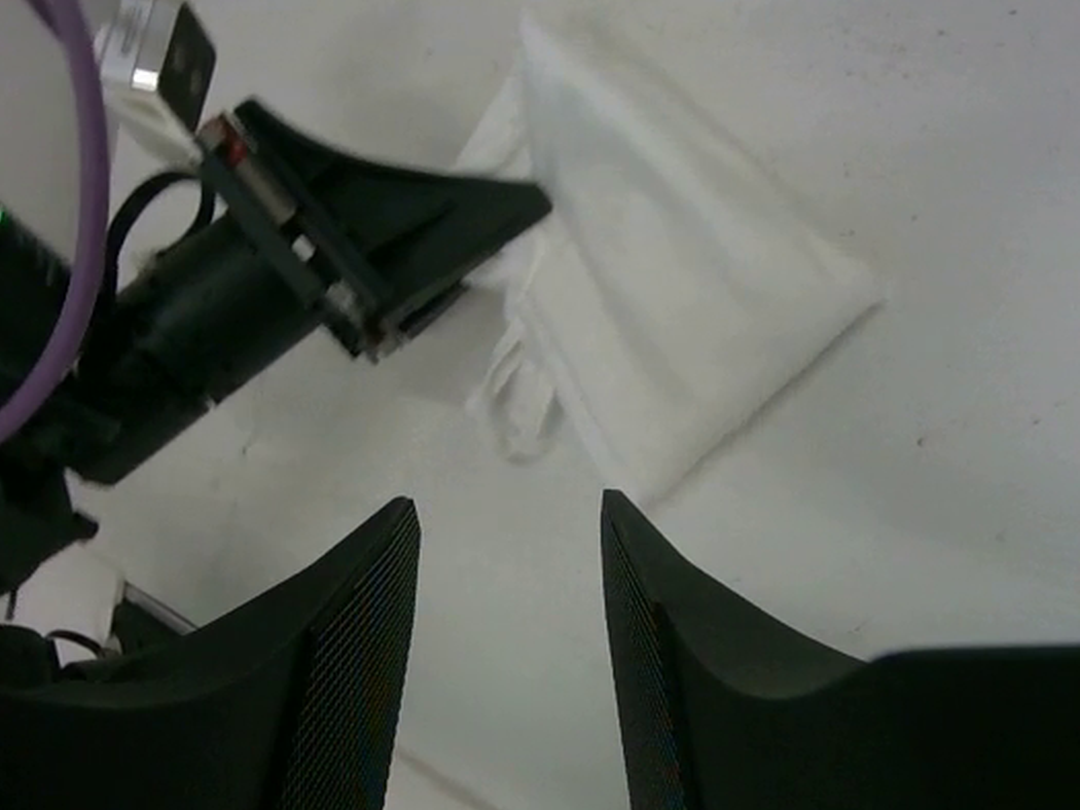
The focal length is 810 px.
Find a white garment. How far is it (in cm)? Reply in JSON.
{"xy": [675, 292], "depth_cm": 29.9}
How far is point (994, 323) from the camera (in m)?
0.229
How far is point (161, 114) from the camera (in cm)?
30.8
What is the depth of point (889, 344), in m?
0.247
